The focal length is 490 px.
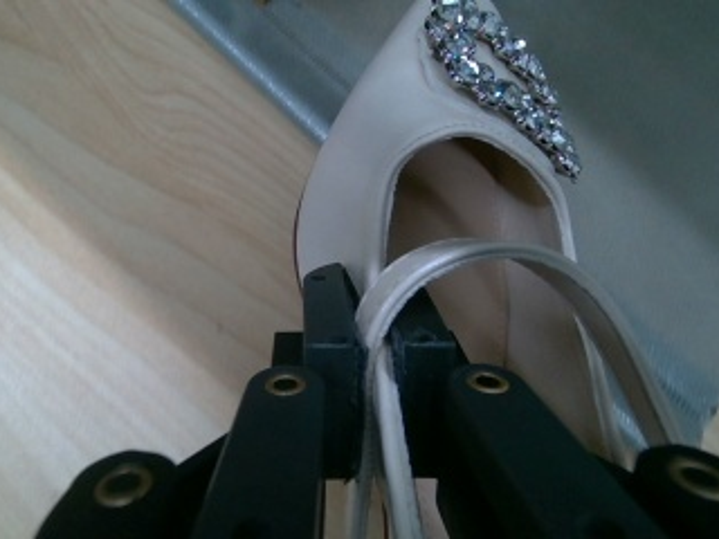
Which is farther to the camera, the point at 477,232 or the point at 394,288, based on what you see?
the point at 477,232

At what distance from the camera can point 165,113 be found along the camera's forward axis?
0.181m

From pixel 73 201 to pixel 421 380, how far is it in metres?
0.150

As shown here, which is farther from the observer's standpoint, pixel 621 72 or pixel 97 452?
pixel 621 72

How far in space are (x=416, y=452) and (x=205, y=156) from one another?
0.140 metres

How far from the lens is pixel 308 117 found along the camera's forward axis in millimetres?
189

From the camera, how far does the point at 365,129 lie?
13.5 cm

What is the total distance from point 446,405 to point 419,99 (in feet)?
0.288

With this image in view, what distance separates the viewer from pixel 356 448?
0.080 m

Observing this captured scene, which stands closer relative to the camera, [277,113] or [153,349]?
[153,349]

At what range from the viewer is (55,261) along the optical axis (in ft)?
0.533

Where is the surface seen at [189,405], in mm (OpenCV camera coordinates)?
(-57, 46, 160)

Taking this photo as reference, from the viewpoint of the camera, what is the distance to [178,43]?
0.189 m

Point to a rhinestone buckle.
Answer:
[504,86]

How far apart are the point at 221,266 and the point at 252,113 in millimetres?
62

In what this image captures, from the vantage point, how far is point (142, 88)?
18.2 cm

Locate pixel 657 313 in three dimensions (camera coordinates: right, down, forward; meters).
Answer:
(0.113, 0.017, 0.195)

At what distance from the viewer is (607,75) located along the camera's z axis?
0.217 meters
